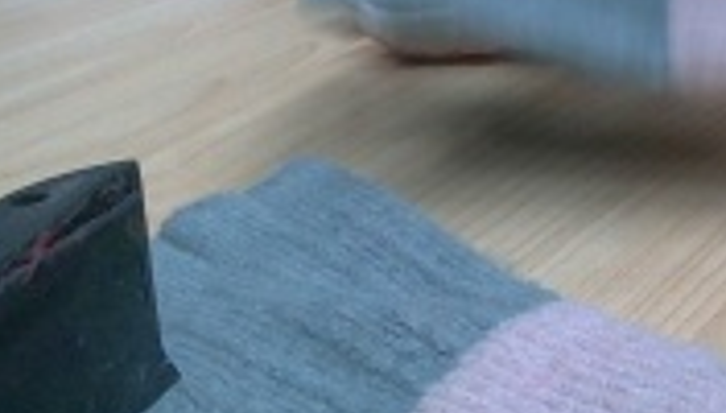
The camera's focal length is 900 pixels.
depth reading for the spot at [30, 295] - 3.1 inches
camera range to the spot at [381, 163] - 10.9 inches
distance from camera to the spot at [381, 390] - 7.0 inches
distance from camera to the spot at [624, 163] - 10.1 inches
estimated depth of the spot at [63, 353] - 3.3 inches
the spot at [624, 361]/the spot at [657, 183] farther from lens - the spot at [657, 183]
